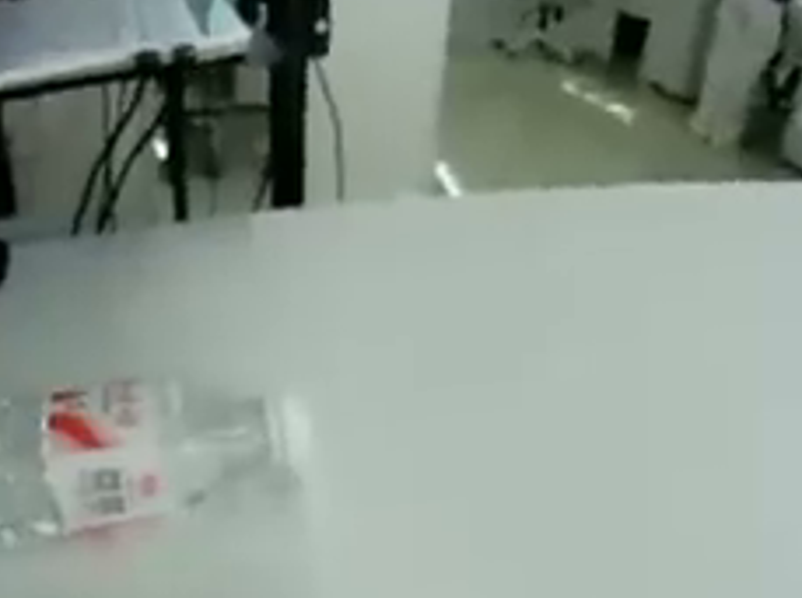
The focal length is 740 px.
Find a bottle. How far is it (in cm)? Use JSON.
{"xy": [85, 459], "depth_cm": 28.1}
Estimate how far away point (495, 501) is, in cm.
33.9
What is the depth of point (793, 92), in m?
2.826
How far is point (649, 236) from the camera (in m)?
0.577
